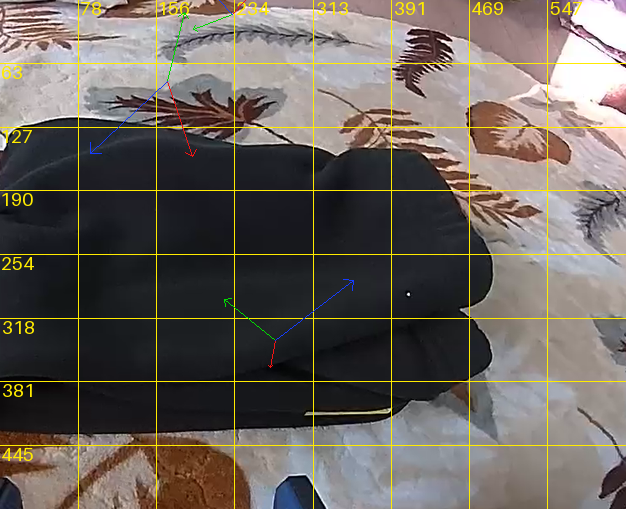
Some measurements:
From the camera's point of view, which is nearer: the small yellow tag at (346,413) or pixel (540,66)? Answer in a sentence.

Between the small yellow tag at (346,413) and pixel (540,66), the lens is nearest to the small yellow tag at (346,413).

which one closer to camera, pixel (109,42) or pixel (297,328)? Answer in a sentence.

The nearer to the camera, of pixel (109,42) and pixel (297,328), is pixel (297,328).

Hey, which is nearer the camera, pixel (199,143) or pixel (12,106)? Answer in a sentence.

Of pixel (199,143) and pixel (12,106), the shallower in depth is pixel (199,143).

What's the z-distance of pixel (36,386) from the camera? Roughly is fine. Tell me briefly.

Pixel (36,386) is at a depth of 14 cm.

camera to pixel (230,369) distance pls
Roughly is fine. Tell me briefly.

Pixel (230,369) has a depth from the camera of 16 cm.

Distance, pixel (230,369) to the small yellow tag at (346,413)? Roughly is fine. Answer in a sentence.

A straight line from pixel (230,369) to the small yellow tag at (346,413) would be 5 cm long.

